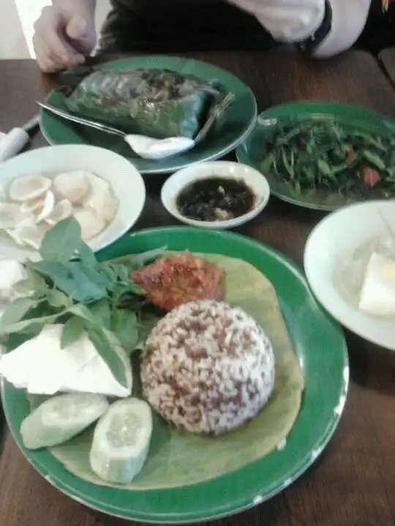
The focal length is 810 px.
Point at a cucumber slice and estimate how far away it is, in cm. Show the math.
Location: (61, 418)
Opposite edges: (22, 437), (106, 398)
Apparent size = √((106 - 22)² + (437 - 398)²) = 93 px
Actual size ≈ 6.9 cm
Distance = focal length · actual size / apparent size = 810 · 6.9 / 93 = 60.1 cm
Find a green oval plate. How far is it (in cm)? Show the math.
Location: (199, 153)
Opposite edges: (41, 128), (256, 109)
Apparent size = √((256 - 41)² + (128 - 109)²) = 216 px
Actual size ≈ 22.7 cm
Distance = focal length · actual size / apparent size = 810 · 22.7 / 216 = 85.1 cm
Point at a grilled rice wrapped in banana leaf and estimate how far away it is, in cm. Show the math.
Location: (149, 101)
Opposite edges: (69, 94), (225, 109)
Apparent size = √((225 - 69)² + (109 - 94)²) = 157 px
Actual size ≈ 16.5 cm
Distance = focal length · actual size / apparent size = 810 · 16.5 / 157 = 85.1 cm
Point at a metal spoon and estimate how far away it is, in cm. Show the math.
Location: (132, 140)
Opposite edges: (39, 105), (189, 149)
Apparent size = √((189 - 39)² + (149 - 105)²) = 156 px
Actual size ≈ 15.6 cm
Distance = focal length · actual size / apparent size = 810 · 15.6 / 156 = 81.0 cm
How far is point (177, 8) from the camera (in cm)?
105.8
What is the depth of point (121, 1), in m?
1.09
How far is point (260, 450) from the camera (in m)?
0.60
